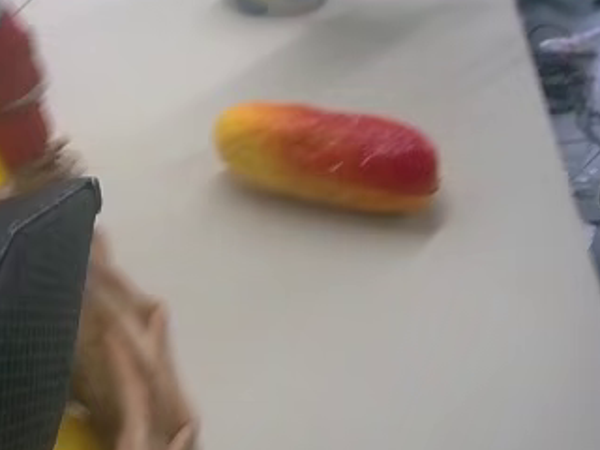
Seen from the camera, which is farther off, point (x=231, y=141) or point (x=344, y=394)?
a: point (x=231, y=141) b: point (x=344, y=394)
a
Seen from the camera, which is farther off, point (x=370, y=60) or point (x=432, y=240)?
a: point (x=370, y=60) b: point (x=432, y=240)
a
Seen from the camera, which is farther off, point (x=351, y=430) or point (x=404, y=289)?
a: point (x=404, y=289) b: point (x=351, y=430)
a
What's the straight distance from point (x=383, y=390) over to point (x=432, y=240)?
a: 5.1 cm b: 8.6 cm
b
